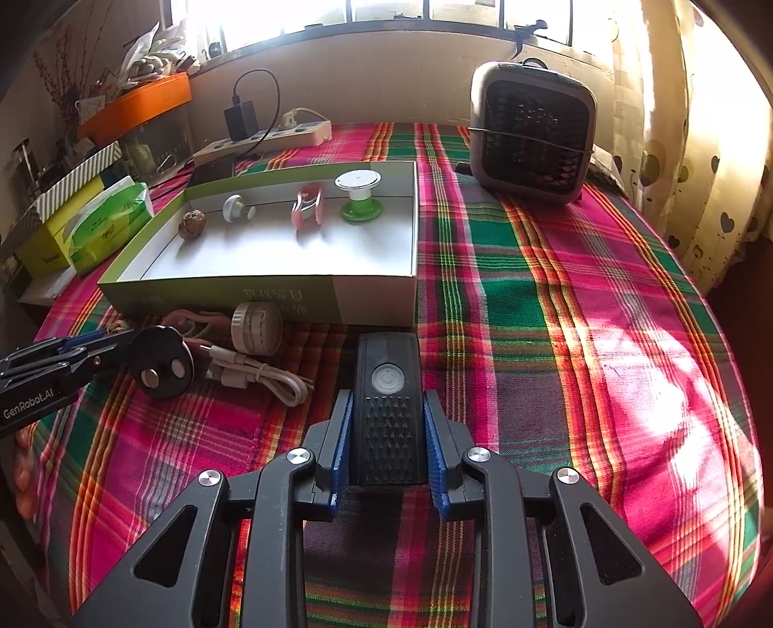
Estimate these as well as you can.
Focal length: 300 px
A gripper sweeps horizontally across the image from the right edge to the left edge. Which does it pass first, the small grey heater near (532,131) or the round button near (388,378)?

the small grey heater

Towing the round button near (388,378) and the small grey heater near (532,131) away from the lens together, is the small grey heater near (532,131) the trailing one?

no

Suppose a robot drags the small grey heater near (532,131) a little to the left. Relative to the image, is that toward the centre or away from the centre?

toward the centre

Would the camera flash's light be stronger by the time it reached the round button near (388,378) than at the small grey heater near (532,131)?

yes

